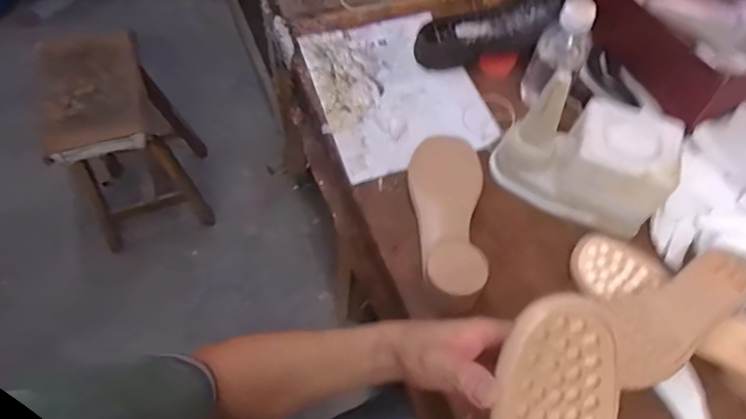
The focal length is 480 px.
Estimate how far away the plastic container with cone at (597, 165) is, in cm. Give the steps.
Edge pixels: (513, 124), (672, 191)
Real size ≈ 21.2 cm
Size in the image = sqrt((672 - 513)^2 + (191 - 124)^2) = 173 px
Depth = focal length * real size / size in the image = 480 * 21.2 / 173 = 58.8 cm
